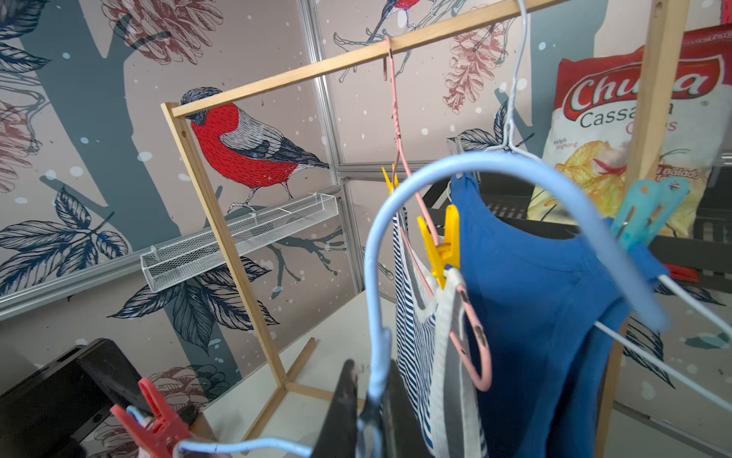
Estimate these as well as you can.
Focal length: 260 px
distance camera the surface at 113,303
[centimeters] Somewhere near 52.8 centimeters.
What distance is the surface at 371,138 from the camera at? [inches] About 28.7 inches.
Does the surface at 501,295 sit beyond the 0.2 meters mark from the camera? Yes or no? yes
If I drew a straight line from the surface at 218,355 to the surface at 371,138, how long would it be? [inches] Estimated: 27.0 inches.
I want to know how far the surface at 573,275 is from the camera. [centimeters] Close to 19.8 centimeters.
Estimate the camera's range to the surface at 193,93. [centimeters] That's 57.4 centimeters.
